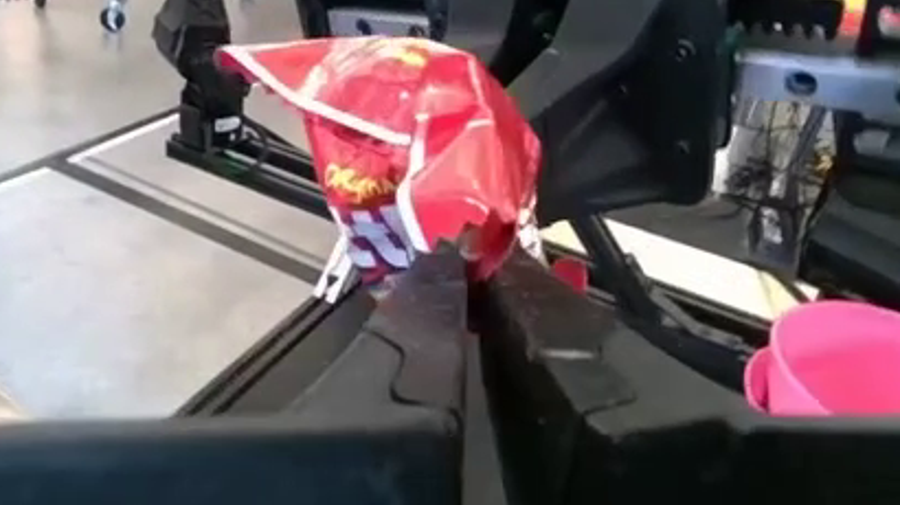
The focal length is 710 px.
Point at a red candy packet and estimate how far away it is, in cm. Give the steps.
Location: (424, 143)
Endpoints: (321, 184), (487, 74)
Size in the image = sqrt((487 - 321)^2 + (184 - 74)^2) = 199 px
Physical size: about 3.5 cm
Distance from the camera = focal length * physical size / size in the image = 710 * 3.5 / 199 = 12.5 cm
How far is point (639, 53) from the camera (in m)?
0.152
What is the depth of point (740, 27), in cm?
16.3
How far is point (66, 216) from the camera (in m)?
2.126
